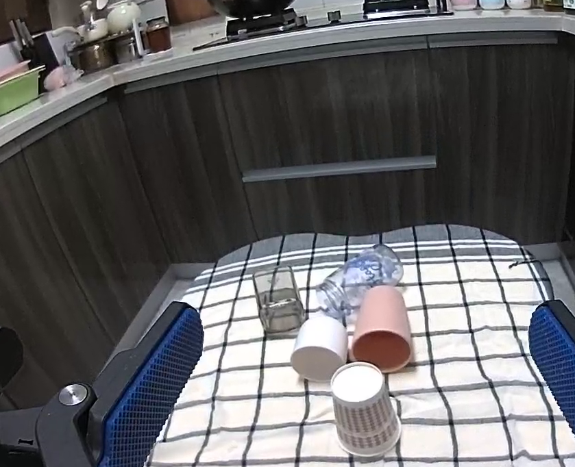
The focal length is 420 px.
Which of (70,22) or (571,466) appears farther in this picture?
(70,22)

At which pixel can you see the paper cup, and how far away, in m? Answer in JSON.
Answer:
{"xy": [364, 411], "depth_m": 0.374}

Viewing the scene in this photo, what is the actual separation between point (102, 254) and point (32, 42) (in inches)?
35.27

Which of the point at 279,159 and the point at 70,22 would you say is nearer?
the point at 279,159

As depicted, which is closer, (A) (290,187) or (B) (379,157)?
(B) (379,157)

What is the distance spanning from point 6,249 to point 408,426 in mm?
923

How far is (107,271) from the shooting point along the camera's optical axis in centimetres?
122.5

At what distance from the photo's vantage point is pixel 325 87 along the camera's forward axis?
3.590 feet

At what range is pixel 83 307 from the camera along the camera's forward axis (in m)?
1.11

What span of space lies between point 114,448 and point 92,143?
1256mm

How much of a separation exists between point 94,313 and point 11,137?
55.2cm

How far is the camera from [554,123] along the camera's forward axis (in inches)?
38.34

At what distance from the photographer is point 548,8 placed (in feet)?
3.04

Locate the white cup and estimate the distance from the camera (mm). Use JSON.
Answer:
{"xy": [319, 352], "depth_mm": 488}

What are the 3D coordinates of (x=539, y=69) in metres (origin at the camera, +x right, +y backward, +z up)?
(0.659, -0.908, 0.430)

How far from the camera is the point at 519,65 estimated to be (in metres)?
0.92

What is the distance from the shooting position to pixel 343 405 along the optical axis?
37.9cm

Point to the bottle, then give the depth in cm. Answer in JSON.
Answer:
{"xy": [361, 277], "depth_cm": 58.3}

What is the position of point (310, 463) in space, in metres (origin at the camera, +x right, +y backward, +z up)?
(0.015, -0.414, -0.252)

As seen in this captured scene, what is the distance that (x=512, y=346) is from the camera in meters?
0.47
